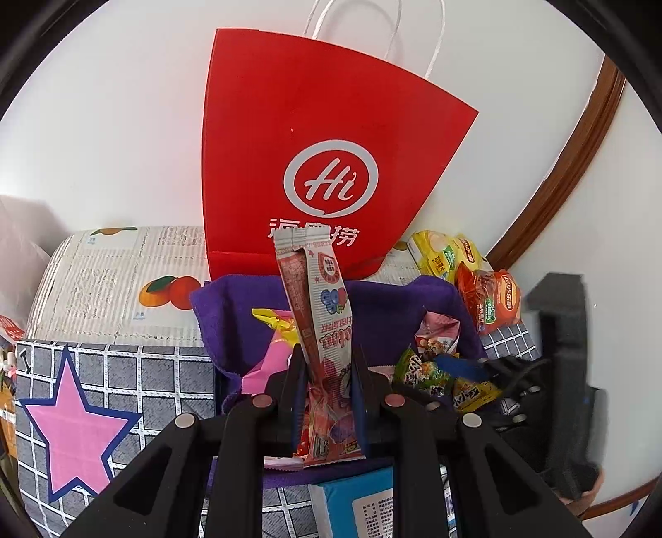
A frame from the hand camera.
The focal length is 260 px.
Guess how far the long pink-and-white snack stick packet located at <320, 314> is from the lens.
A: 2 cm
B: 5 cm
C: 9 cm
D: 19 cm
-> C: 9 cm
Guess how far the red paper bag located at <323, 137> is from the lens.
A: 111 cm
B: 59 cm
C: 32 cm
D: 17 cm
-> D: 17 cm
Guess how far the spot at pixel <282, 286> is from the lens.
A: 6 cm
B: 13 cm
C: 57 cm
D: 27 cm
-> D: 27 cm
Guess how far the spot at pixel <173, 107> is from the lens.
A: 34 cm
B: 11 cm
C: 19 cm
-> C: 19 cm
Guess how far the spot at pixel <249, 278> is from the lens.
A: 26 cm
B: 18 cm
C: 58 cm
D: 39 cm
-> A: 26 cm
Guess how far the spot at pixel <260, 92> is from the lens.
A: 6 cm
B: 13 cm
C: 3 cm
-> B: 13 cm
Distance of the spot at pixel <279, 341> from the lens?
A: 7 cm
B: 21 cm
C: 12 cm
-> B: 21 cm
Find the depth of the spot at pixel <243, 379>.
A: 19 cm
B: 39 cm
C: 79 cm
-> A: 19 cm
